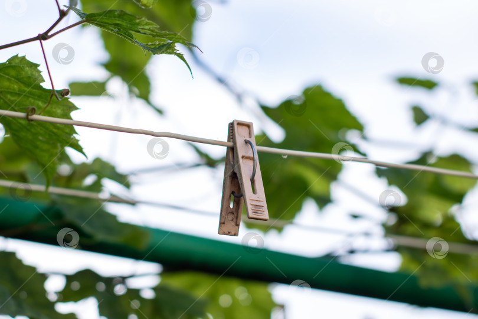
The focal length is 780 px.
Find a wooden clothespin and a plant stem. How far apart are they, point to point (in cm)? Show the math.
Wooden clothespin: at (241, 180), depth ≈ 47.4 cm
Plant stem: at (66, 28), depth ≈ 46.1 cm
Gap in the image plane ≈ 13.8 cm
Depth gap = 47.4 − 46.1 = 1.3 cm
Straight-line distance = √(gap in the image plane² + depth gap²) = √(13.8² + 1.3²) = 13.9 cm
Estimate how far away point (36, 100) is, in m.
0.52
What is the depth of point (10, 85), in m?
0.52
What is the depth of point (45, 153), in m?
0.55
